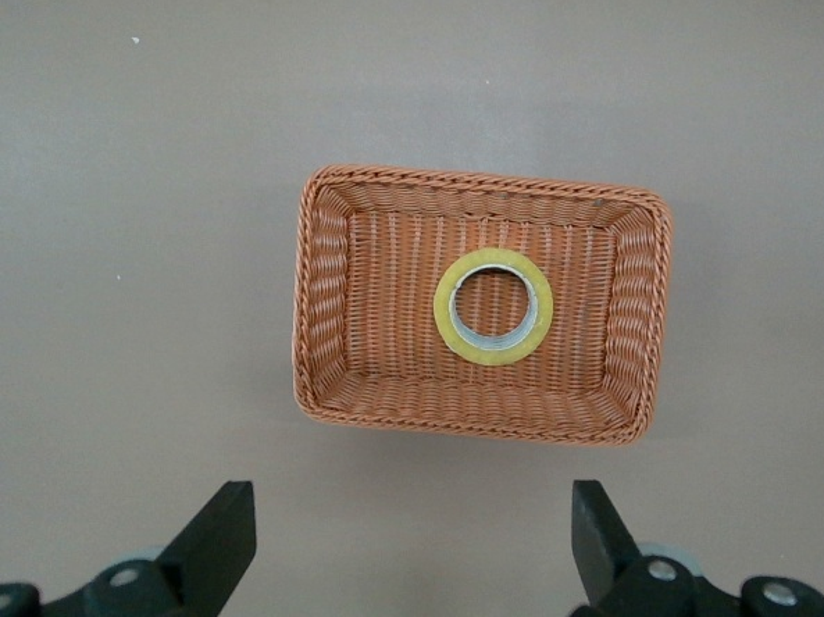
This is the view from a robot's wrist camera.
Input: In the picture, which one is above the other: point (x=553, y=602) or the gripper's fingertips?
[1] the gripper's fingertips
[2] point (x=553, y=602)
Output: [1] the gripper's fingertips
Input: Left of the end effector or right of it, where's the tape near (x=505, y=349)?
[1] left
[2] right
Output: [2] right
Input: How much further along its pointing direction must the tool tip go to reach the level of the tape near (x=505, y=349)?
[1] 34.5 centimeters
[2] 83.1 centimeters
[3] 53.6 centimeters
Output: [1] 34.5 centimeters
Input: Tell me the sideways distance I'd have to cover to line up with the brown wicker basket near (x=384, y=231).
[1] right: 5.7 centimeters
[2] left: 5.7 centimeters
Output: [2] left: 5.7 centimeters
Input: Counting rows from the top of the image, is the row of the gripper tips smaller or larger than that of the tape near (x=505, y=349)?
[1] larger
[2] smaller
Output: [1] larger
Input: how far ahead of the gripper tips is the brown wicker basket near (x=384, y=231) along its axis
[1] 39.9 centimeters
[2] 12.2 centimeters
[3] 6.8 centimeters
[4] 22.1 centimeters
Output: [1] 39.9 centimeters
